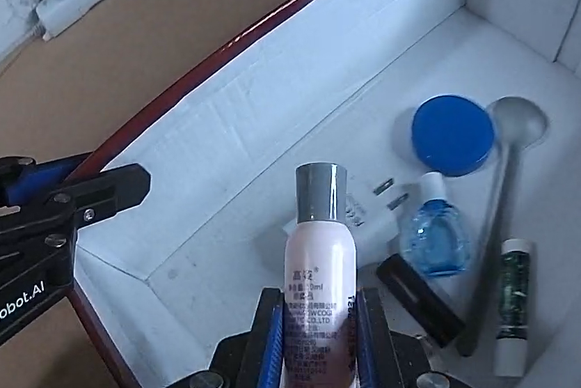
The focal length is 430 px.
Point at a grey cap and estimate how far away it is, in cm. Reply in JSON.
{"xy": [321, 193], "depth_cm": 12.2}
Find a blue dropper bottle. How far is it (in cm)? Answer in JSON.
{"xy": [433, 239], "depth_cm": 20.9}
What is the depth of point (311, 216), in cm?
12.1
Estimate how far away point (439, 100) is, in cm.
24.4
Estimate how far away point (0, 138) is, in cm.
31.0
